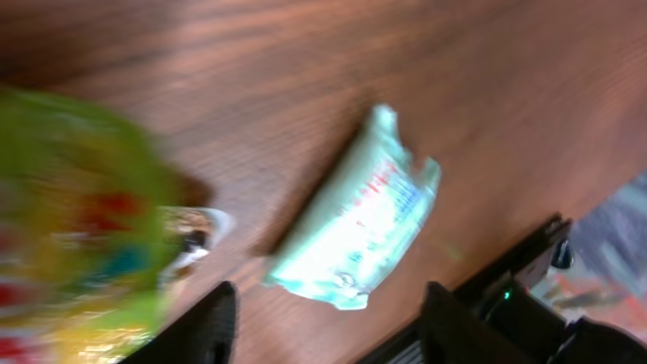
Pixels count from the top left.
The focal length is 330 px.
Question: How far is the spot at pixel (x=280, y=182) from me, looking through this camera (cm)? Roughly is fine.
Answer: 19

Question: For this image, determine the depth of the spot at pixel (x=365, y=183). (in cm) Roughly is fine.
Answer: 18

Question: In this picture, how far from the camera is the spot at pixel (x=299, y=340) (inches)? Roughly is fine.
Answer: 11

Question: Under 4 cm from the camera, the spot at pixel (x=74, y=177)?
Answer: no

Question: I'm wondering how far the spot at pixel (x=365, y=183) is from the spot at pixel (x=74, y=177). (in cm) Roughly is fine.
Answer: 13

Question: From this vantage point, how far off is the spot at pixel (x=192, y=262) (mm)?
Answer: 171

